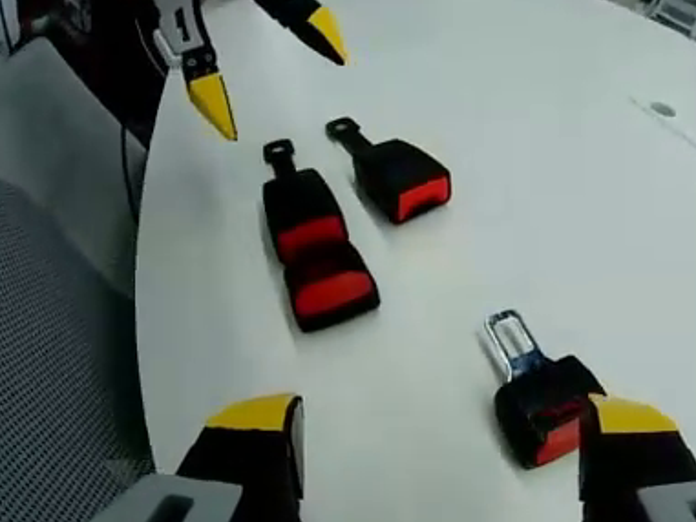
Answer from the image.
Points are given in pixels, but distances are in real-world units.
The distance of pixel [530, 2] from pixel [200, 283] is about 87.9 cm.
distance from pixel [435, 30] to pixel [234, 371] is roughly 58.7 cm
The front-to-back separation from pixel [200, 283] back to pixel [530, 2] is 39.9 cm.
